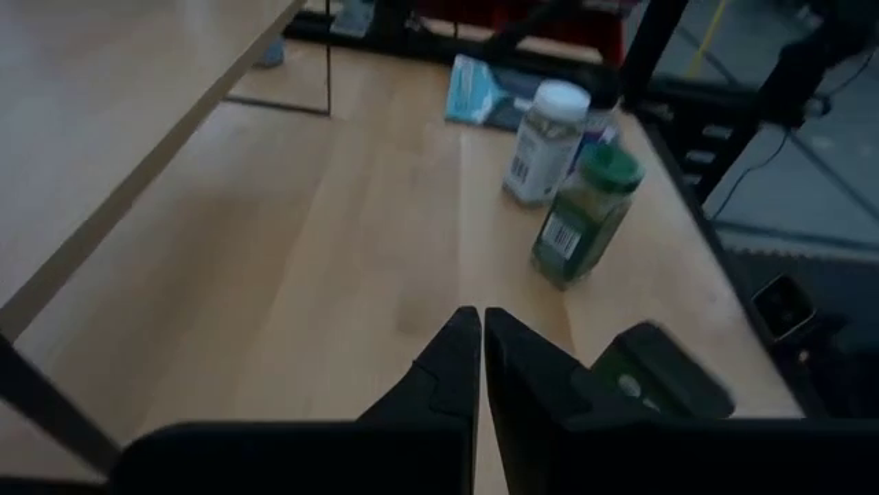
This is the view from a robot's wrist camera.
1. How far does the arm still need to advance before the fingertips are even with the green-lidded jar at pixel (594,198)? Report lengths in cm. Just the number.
20.3
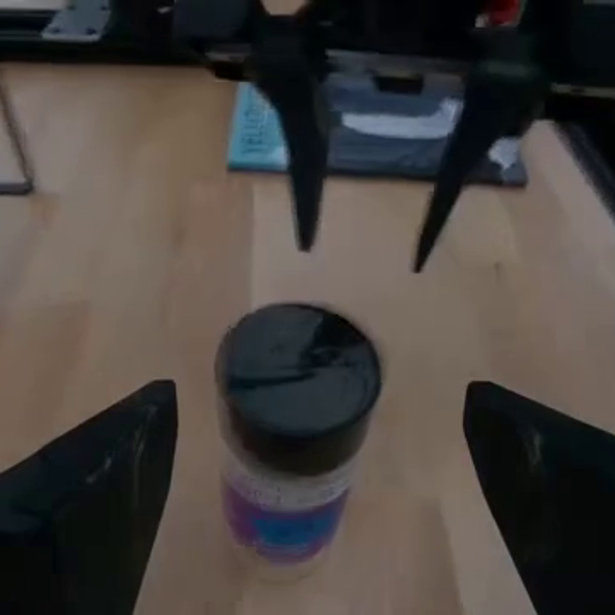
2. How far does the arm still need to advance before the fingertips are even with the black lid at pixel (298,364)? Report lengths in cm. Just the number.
3.6
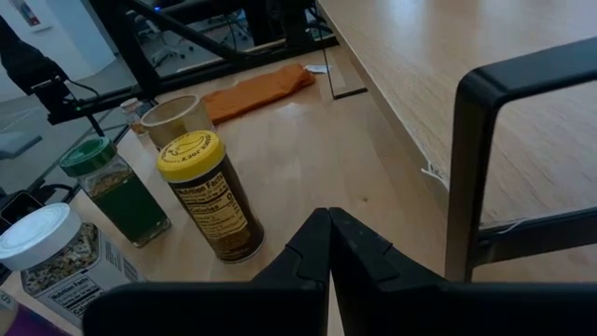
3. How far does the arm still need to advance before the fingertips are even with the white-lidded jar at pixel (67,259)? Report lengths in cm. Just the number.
6.0
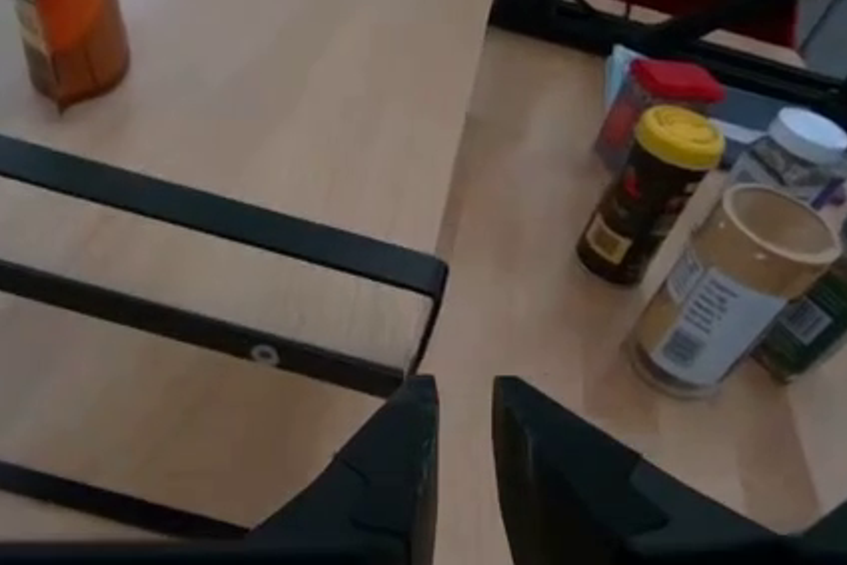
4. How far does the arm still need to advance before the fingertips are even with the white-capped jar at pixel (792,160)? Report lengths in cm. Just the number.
31.3
